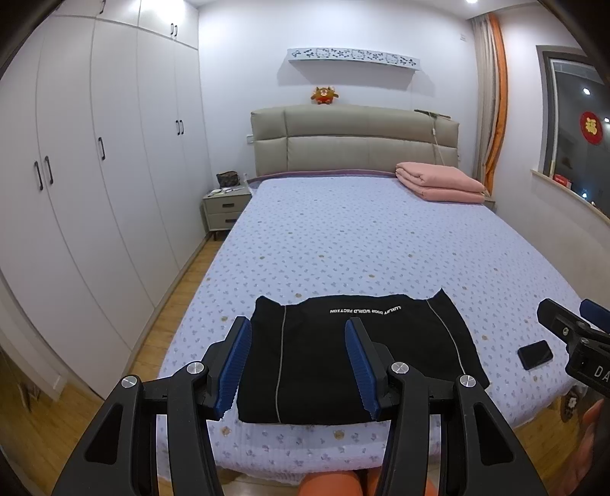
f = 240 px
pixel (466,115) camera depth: 1.71m
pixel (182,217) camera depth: 1.82m
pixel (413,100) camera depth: 1.76m
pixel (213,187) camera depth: 2.45m
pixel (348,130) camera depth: 1.84m
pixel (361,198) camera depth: 1.46m
